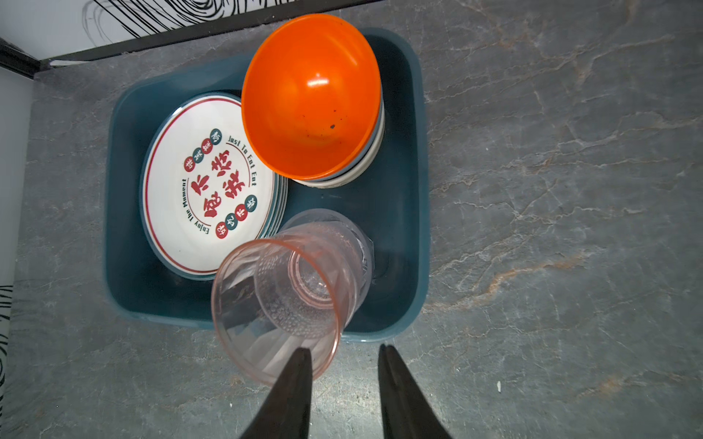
* **hand move to the orange bowl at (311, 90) (centimeters):** 2.4 to the left; 8.4 up; 17.1 forward
* **end effector to the dark teal rectangular plastic bin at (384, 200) axial (centimeters):** 18.4
* **lateral correction for the dark teal rectangular plastic bin:** right
